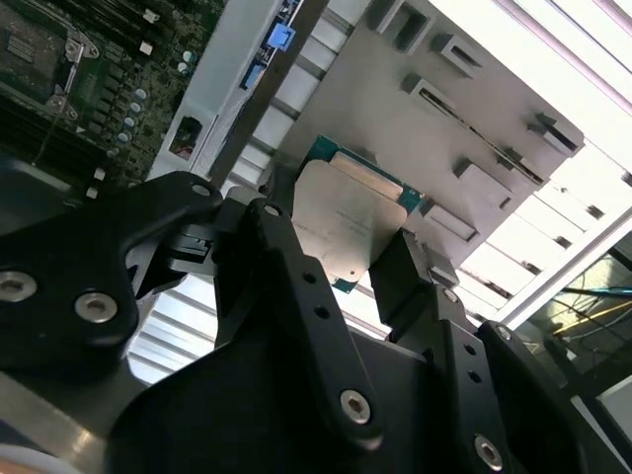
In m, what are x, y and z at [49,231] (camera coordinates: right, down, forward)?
(-0.048, -0.001, 0.071)

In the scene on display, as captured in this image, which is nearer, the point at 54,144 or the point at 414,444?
the point at 414,444

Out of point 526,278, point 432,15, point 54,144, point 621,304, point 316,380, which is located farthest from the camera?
point 621,304

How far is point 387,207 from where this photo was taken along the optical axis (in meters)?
0.141

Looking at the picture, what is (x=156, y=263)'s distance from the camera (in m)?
0.099

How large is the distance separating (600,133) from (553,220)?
8.8cm

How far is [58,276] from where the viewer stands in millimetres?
63

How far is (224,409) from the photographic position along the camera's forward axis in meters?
0.061

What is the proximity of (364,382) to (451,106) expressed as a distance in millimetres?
283

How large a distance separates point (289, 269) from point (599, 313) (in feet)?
5.883

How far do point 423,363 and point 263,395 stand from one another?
0.041 meters

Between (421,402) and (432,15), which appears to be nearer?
(421,402)

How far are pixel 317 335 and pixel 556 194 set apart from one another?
1.248ft

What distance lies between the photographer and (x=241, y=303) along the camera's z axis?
97mm

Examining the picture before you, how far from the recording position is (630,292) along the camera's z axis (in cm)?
127.0

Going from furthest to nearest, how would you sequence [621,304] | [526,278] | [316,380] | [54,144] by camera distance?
[621,304], [526,278], [54,144], [316,380]

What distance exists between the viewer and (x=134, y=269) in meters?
0.086

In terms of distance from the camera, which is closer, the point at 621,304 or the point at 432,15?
the point at 432,15

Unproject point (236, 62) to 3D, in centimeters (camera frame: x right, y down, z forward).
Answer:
(-3.2, -7.2, 16.2)

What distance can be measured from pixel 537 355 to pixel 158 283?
1804 mm

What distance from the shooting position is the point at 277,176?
5.47 inches

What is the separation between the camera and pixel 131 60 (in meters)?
0.301

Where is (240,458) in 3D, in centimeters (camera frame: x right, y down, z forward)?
(-1.1, 3.2, 5.5)
